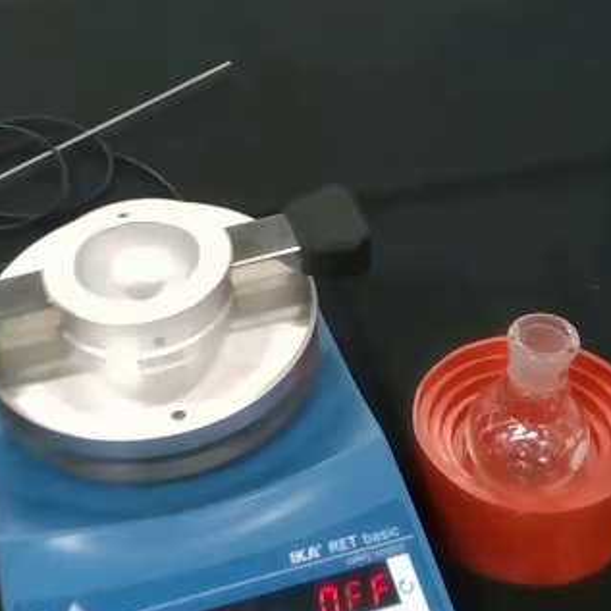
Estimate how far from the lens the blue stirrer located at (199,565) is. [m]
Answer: 0.438 meters, roughly.
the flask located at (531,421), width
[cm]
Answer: Looks like 4.1 centimeters.
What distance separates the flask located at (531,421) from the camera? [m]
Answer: Its depth is about 0.469 meters.
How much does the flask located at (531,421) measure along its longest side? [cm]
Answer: I'd say 7.2 centimeters.
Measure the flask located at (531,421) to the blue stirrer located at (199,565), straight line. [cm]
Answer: ~14.4 centimeters
